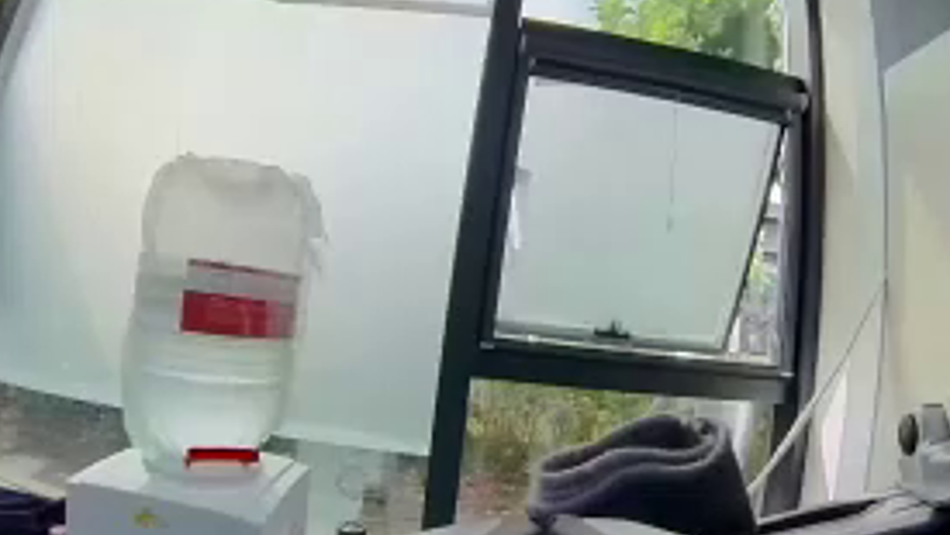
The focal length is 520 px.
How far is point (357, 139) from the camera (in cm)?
133.4
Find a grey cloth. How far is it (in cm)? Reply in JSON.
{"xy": [661, 471], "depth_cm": 18.1}
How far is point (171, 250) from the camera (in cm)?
64.5
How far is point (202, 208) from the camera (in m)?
0.66
